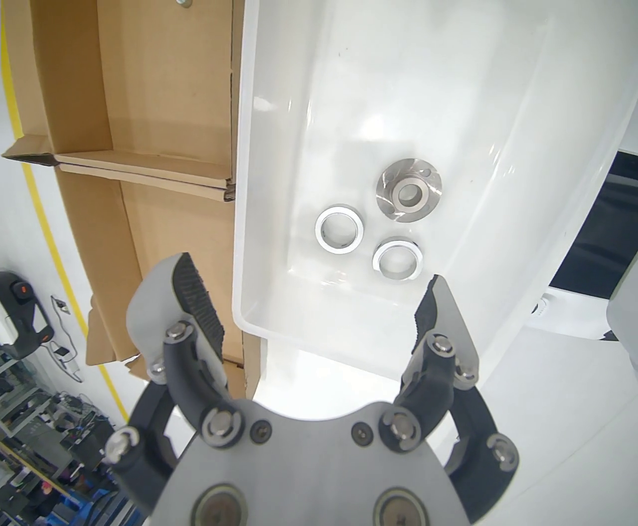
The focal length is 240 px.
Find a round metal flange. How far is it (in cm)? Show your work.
Pixel: (408, 189)
Edges: (376, 190), (441, 190)
Size in pixels = 441 − 376 = 65 px
Real size ≈ 5.5 cm
Depth = focal length × real size ÷ size in pixels = 240 × 5.5 ÷ 65 = 20.3 cm
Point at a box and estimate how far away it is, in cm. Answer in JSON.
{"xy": [125, 90], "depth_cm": 24.2}
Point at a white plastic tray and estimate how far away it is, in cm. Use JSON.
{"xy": [517, 99], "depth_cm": 16.9}
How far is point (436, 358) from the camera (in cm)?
7.6
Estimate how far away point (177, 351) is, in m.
0.072
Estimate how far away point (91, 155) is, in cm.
23.4
